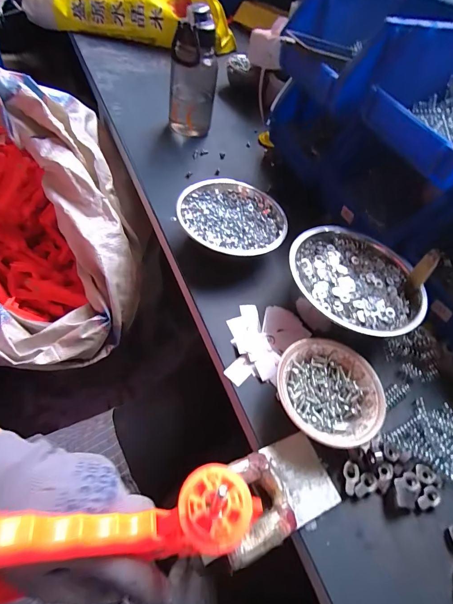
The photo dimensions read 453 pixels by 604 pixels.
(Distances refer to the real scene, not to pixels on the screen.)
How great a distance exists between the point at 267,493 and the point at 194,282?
28.9 cm

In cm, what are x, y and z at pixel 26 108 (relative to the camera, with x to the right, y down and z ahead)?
(-33.8, -32.8, 55.8)

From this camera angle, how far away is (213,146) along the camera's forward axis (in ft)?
2.324

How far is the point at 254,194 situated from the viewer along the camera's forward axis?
1.818 ft

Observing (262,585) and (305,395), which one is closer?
(305,395)

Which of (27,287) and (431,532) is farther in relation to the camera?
(27,287)

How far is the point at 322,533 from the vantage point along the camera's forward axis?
321mm

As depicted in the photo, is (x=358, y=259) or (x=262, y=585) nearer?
(x=358, y=259)

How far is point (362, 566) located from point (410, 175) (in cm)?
56.0

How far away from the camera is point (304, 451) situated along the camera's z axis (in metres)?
0.362

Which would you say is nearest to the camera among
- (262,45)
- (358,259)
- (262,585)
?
(358,259)

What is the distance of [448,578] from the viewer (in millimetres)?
314

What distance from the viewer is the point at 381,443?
1.224 ft

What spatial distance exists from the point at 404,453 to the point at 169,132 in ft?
2.392

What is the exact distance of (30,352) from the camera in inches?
20.58

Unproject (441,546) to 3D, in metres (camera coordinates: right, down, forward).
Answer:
(0.214, 0.242, 0.329)

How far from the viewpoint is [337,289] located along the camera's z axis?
431 millimetres

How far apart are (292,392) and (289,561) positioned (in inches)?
20.81

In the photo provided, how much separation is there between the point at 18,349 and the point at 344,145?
2.079 ft

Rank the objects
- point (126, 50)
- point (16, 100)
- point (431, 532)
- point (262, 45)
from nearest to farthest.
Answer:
point (431, 532), point (16, 100), point (262, 45), point (126, 50)

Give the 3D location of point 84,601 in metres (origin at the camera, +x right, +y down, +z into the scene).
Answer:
(-0.094, 0.199, 0.226)

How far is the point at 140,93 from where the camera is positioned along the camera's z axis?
31.16 inches

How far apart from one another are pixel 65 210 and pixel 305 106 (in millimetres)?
508
